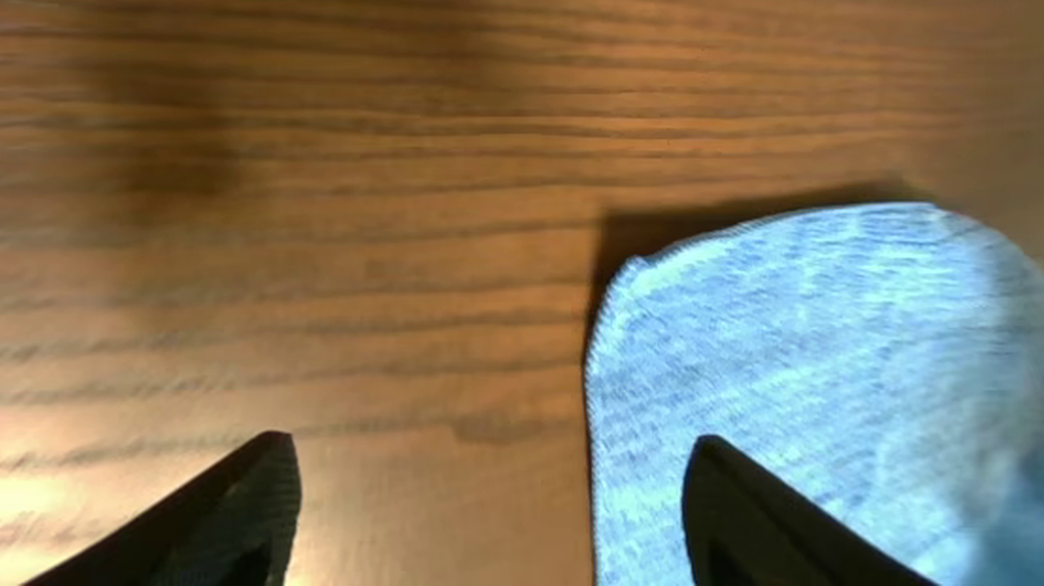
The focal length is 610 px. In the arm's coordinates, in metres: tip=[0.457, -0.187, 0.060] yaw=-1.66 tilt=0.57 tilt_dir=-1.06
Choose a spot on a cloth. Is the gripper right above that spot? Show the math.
Cloth: pixel (850, 338)
Where the gripper would land: (357, 347)
Offset right in the image: about 0.202 m
Offset up in the image: about -0.024 m
Image right, in the arm's axes = (cos(yaw), sin(yaw)) = (cos(-1.66), sin(-1.66)) = (-0.089, -0.996)
Image up, in the arm's axes = (-sin(yaw), cos(yaw)) = (0.996, -0.089)
Move = offset right * image right + offset up * image up = 0.202 * (-0.089, -0.996) + (-0.024) * (0.996, -0.089) = (-0.042, -0.199) m
Goal = tip + move = (0.457, -0.187) + (-0.042, -0.199) = (0.415, -0.386) m
Distance to move = sqrt((-0.042)^2 + (-0.199)^2) = 0.203 m
Lined up (within 0.02 m)? 0.203 >= 0.02, so no
